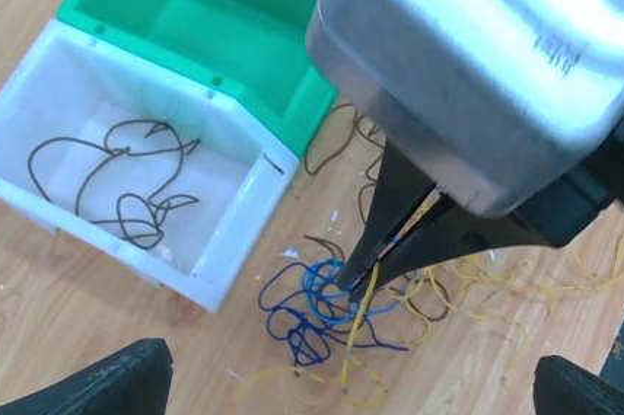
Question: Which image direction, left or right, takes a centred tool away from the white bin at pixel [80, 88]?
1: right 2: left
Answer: 1: right

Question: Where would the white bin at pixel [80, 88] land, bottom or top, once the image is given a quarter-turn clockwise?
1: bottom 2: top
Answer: 2: top

